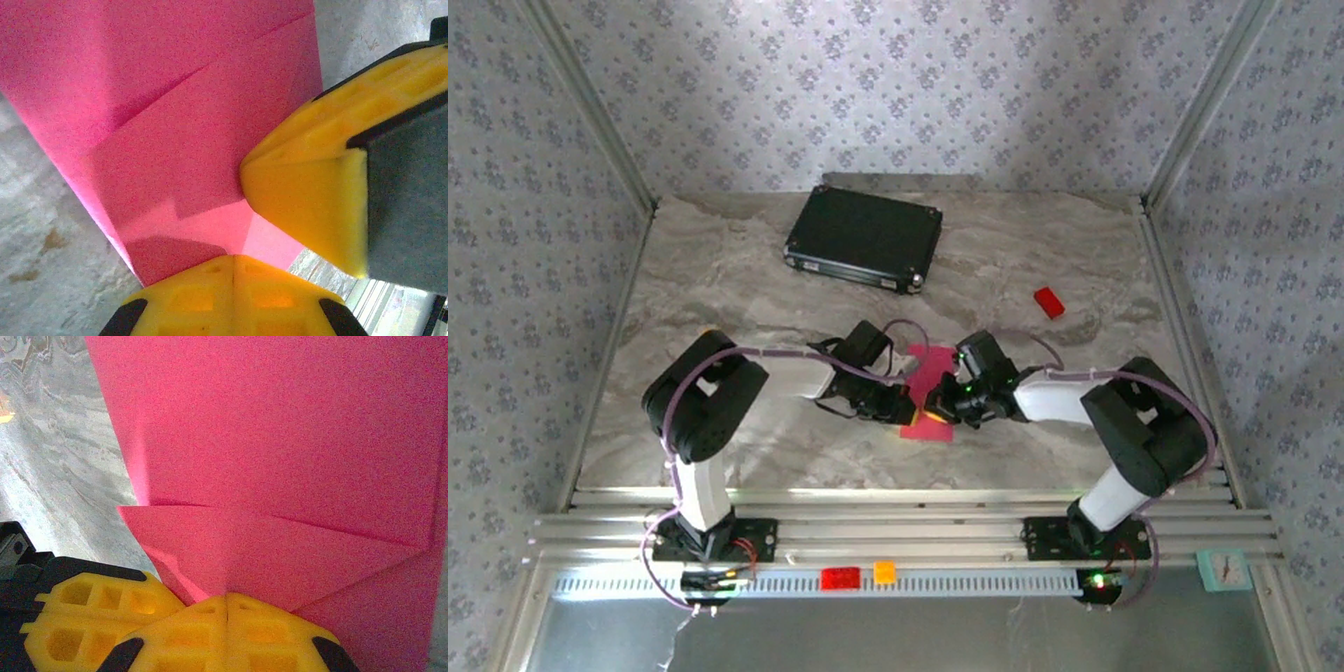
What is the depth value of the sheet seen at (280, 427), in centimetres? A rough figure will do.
6
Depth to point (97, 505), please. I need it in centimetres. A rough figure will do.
15
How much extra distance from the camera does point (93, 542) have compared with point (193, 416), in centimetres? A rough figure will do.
11
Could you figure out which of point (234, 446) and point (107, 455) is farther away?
point (107, 455)
